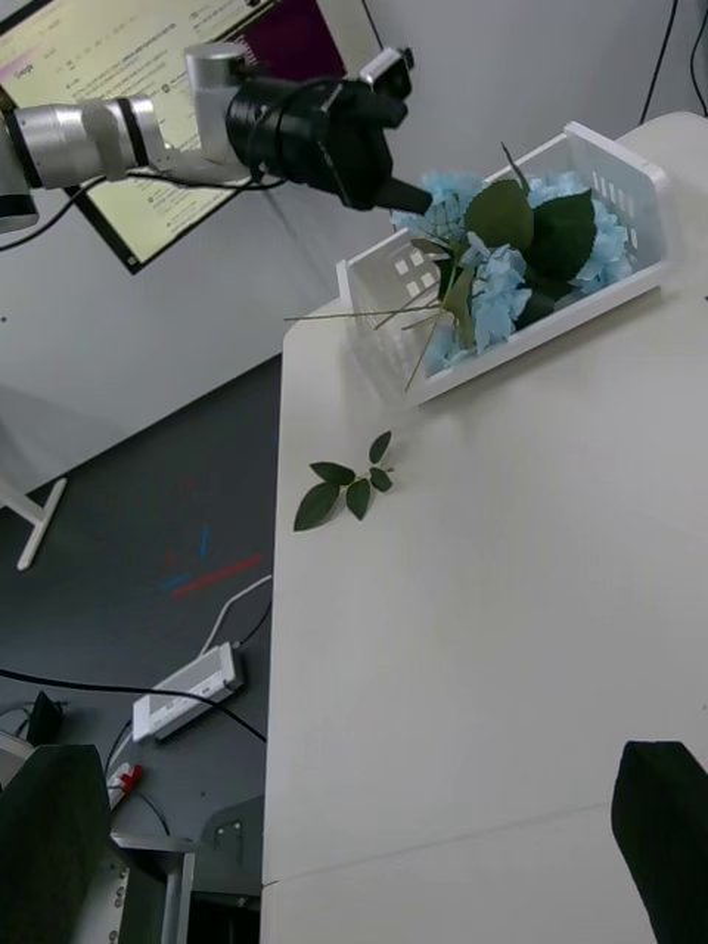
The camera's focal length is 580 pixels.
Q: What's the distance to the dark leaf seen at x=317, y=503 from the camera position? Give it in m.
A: 0.697 metres
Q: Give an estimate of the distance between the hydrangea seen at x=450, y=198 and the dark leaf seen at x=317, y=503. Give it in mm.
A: 371 millimetres
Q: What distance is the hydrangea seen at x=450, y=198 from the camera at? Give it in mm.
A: 619 millimetres
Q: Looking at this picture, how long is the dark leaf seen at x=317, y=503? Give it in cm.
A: 6.4 centimetres
